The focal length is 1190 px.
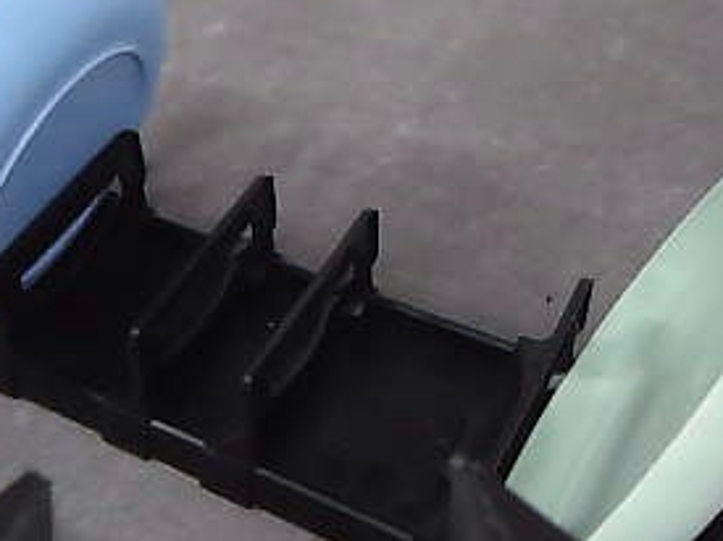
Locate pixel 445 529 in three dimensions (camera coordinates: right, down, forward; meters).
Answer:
(0.031, 0.096, 0.449)

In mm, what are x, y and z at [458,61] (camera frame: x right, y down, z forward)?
(55, -119, 681)

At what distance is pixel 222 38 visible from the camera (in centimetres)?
70.9

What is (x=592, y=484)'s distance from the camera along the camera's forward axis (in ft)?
1.481

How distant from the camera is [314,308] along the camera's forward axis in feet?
1.605

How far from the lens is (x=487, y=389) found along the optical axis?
512 mm

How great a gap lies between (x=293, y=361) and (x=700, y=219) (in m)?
0.169

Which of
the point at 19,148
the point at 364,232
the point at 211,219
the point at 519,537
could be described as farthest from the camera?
the point at 211,219

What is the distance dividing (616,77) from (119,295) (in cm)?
30.1

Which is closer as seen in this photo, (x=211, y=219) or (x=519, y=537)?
(x=519, y=537)

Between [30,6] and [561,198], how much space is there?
0.949ft

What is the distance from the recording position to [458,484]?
5.05 inches

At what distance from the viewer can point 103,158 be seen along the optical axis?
0.525m

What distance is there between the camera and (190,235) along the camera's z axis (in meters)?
0.576

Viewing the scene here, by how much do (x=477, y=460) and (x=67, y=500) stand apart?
169mm

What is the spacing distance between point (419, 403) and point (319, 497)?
0.069 metres

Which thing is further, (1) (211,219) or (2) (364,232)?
(1) (211,219)

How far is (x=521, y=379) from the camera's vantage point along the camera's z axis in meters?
0.505

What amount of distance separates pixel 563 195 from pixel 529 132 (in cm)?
5.1

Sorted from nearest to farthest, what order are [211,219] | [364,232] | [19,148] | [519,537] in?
[519,537]
[19,148]
[364,232]
[211,219]

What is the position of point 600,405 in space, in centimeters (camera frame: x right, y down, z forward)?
(9.3, 5.3, 47.9)

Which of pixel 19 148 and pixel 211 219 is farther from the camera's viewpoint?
pixel 211 219

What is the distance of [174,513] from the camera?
48.3cm
